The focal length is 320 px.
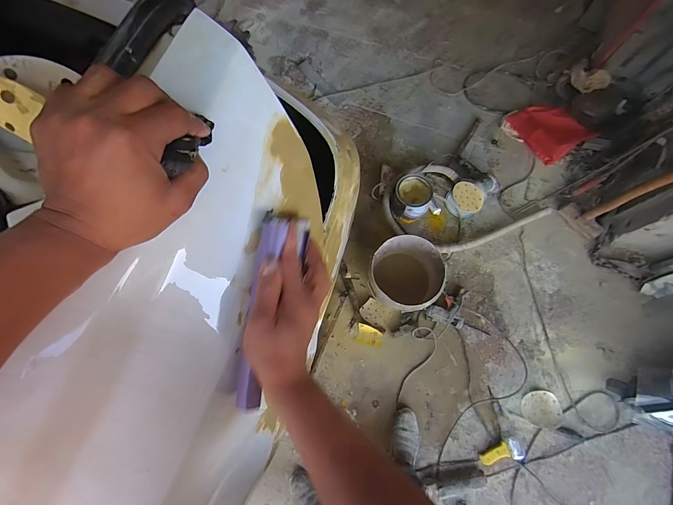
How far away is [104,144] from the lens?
225 mm

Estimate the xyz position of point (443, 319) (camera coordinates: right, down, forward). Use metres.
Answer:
(0.419, 0.262, 1.267)

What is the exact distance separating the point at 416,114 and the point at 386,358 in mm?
1174

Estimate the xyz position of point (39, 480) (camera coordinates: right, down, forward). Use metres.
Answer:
(-0.261, 0.200, 0.284)

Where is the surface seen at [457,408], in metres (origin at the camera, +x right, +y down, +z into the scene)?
(0.458, 0.592, 1.225)

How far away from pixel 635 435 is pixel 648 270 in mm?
640

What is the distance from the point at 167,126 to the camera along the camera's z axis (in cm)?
25.0

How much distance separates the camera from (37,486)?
0.930 feet

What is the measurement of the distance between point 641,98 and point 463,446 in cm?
173.5

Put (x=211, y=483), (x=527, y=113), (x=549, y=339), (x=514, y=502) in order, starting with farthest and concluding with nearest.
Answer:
(x=527, y=113), (x=549, y=339), (x=514, y=502), (x=211, y=483)

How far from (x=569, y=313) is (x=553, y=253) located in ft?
0.836

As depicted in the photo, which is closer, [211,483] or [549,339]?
[211,483]

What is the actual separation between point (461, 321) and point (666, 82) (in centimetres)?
138.8

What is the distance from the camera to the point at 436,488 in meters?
1.106

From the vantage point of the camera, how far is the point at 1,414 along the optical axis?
0.255 meters

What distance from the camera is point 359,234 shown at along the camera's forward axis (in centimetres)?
145.4

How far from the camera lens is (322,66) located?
169.9 cm

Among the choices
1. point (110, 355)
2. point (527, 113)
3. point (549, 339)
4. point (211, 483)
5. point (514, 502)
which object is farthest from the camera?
point (527, 113)

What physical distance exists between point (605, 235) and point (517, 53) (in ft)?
3.360

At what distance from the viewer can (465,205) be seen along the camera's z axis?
1.413m

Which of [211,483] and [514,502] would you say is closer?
[211,483]

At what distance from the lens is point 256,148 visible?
36.1cm

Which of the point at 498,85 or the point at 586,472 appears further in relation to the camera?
the point at 498,85
